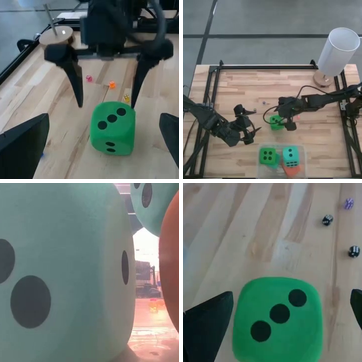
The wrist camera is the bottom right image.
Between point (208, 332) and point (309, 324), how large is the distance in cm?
8.7

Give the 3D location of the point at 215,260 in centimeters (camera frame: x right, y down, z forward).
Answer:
(-8.7, -1.8, 25.6)

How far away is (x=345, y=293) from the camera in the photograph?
0.233m

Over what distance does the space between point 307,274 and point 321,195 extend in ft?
0.611

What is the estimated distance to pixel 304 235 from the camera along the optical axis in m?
0.280

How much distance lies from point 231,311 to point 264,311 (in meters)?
0.042

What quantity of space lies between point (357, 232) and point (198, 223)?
0.927ft

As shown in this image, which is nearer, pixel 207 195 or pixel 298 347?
pixel 298 347

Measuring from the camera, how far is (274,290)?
151mm

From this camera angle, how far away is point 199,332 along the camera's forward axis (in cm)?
7.1

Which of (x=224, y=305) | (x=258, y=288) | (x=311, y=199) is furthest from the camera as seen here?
(x=311, y=199)

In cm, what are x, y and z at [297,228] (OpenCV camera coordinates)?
(4.4, -7.7, 28.6)

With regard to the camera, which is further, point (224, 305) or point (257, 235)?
point (257, 235)

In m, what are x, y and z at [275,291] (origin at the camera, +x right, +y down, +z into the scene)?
(0.003, 0.017, 0.151)

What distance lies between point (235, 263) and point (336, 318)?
0.545 feet

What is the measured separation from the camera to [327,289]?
0.236m

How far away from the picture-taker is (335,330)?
0.690ft

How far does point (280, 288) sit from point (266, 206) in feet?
0.693

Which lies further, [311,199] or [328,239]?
[311,199]

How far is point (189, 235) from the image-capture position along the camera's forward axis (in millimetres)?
277

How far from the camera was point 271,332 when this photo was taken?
0.443 ft

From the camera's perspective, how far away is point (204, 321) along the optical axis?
0.243ft

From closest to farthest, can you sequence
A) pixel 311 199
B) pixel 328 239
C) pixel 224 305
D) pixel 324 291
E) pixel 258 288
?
pixel 224 305
pixel 258 288
pixel 324 291
pixel 328 239
pixel 311 199
